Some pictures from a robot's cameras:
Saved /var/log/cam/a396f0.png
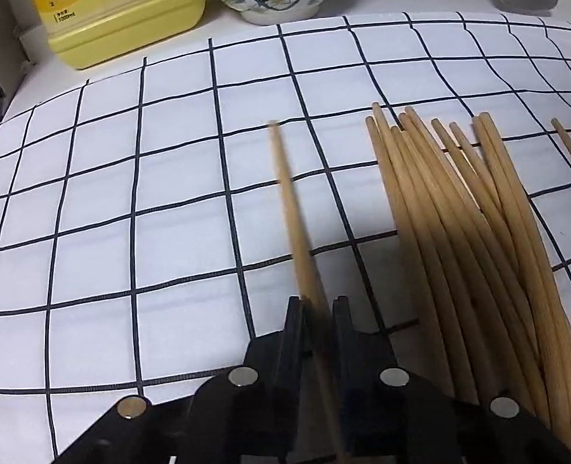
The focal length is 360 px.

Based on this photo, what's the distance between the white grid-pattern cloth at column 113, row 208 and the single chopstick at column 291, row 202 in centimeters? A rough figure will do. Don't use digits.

Nine centimetres

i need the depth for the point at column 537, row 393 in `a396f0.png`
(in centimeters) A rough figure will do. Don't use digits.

Ten centimetres

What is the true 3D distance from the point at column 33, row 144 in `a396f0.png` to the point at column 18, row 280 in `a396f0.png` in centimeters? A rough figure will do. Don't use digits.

Ten centimetres

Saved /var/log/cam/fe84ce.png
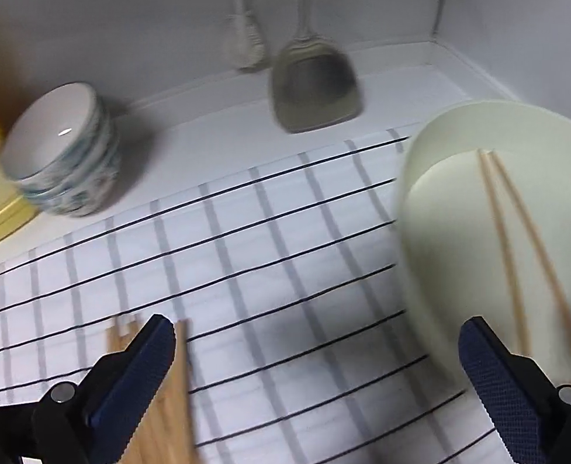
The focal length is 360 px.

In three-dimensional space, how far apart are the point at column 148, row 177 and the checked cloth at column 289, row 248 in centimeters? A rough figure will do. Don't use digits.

Seventeen centimetres

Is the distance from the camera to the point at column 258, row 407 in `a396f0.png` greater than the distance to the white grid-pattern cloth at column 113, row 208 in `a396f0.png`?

No

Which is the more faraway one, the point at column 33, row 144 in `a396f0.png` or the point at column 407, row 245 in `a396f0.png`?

The point at column 33, row 144 in `a396f0.png`

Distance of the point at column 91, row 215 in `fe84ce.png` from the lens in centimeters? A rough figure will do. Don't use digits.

Thirty-three centimetres

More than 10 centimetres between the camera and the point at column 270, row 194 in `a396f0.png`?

Yes

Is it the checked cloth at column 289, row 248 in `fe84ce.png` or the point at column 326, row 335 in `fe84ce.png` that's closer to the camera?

The point at column 326, row 335 in `fe84ce.png`

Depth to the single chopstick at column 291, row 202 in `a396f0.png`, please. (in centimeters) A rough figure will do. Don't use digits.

Sixteen centimetres

